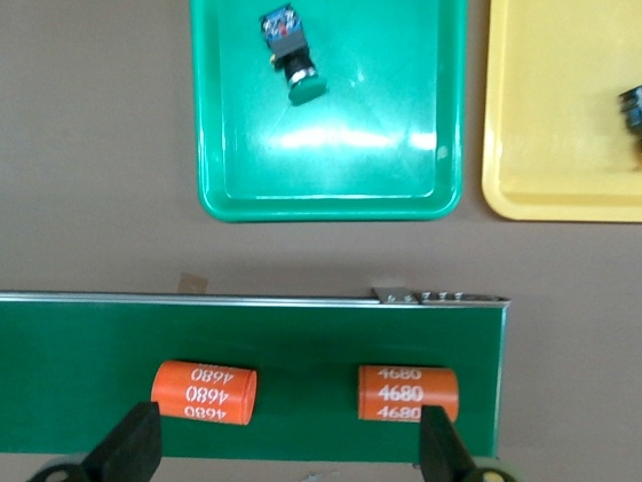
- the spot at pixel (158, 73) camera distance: 44.2 centimeters
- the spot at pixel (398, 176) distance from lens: 44.4 centimeters
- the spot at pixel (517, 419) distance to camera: 46.6 centimeters
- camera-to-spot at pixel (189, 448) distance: 40.4 centimeters
